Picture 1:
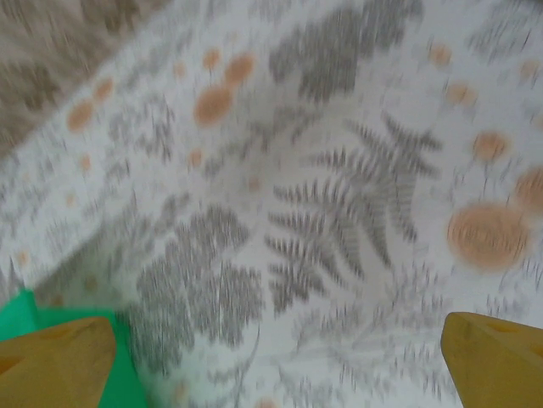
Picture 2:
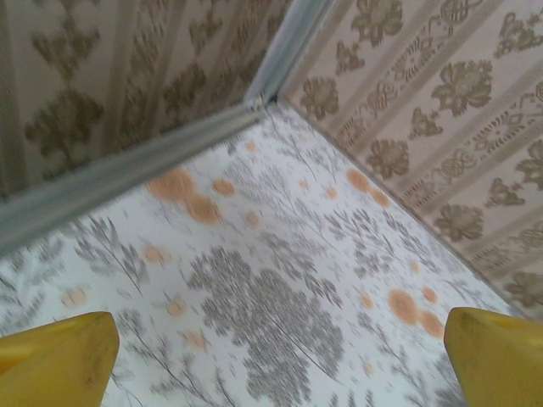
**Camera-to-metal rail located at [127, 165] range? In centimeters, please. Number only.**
30.6

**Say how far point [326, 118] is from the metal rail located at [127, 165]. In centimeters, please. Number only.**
32.5

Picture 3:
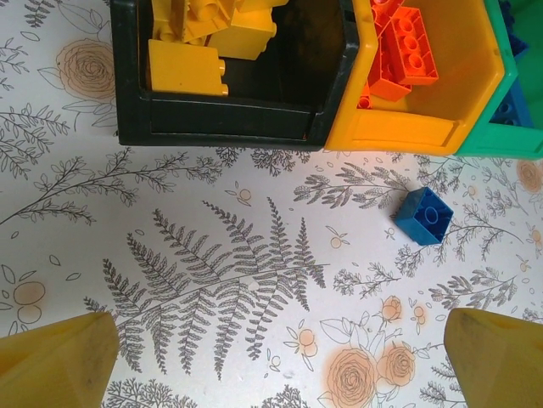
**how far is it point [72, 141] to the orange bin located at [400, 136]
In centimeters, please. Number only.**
20.6

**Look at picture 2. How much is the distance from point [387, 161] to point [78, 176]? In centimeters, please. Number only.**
41.0

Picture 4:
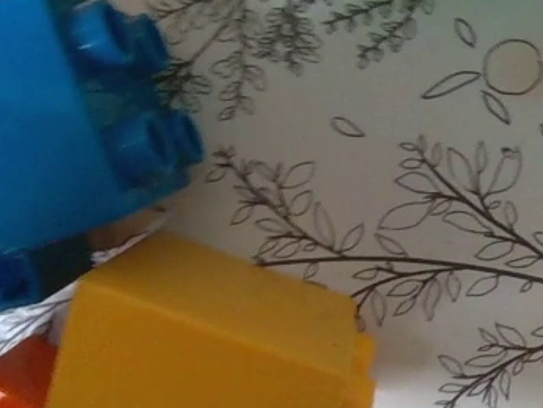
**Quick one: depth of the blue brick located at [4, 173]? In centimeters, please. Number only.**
8.0

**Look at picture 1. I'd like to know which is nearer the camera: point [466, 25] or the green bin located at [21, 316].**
green bin located at [21, 316]

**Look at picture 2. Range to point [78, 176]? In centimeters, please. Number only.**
27.7

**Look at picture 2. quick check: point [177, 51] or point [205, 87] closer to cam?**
point [177, 51]

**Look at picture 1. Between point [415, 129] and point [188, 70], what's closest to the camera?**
point [415, 129]

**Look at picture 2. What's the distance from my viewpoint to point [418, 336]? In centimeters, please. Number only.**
35.1

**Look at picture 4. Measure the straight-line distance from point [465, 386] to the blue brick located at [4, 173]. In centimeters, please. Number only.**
8.3

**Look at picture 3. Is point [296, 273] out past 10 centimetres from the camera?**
yes

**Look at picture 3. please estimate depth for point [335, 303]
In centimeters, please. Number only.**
22.5

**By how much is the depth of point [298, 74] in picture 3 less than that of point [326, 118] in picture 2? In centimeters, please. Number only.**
30.7

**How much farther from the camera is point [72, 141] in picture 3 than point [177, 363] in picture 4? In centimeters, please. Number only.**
10.1

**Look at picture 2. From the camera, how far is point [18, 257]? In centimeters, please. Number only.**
22.4

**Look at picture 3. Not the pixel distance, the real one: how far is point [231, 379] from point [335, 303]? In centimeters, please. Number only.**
8.2

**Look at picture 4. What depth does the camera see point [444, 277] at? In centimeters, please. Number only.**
10.5

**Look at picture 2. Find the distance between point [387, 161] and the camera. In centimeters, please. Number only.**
50.5

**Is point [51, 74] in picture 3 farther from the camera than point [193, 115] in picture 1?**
no

